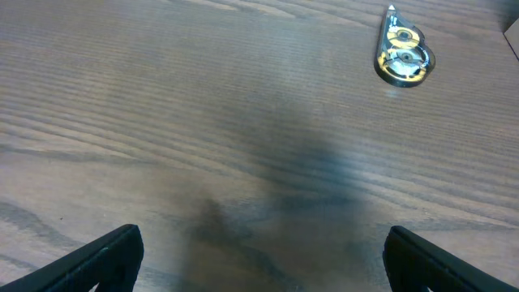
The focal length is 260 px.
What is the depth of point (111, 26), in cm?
26.3
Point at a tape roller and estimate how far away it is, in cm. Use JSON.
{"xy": [404, 57], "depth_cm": 22.5}
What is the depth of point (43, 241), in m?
0.169
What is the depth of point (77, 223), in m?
0.174
